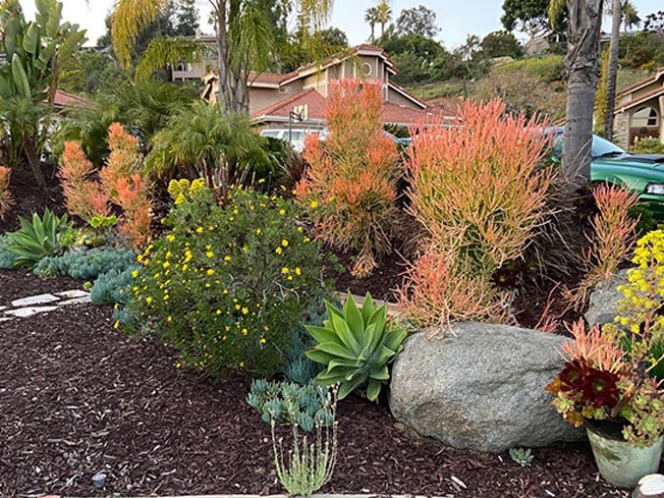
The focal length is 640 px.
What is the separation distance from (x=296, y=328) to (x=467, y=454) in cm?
127

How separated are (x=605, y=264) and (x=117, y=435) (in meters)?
3.52

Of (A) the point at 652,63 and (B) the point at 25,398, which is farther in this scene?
(A) the point at 652,63

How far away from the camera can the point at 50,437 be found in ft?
10.4

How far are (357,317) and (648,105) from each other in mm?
35750

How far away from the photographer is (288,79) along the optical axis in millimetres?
31205

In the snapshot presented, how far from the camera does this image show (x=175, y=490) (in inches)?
109

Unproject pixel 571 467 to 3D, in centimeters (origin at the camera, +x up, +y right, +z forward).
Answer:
(-102, 112, 299)

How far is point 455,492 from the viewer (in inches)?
110

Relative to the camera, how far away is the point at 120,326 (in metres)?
4.69

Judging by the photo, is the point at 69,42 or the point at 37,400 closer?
the point at 37,400

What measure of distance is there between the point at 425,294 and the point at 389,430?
2.63 feet

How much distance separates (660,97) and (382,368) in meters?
34.4

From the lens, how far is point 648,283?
3146mm

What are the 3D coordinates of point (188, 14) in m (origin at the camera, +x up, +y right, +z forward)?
(19.89, -12.16, 54.45)

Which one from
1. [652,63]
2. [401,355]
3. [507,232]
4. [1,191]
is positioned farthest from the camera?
[652,63]

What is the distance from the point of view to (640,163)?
857 centimetres

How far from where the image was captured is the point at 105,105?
1209 centimetres

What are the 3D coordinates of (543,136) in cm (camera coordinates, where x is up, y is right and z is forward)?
(76, 143, 434)

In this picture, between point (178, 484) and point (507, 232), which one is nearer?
point (178, 484)

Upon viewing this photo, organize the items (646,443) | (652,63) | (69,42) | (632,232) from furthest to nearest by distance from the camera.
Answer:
(652,63)
(69,42)
(632,232)
(646,443)

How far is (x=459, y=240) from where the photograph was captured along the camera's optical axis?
166 inches

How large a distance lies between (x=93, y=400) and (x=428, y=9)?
246ft
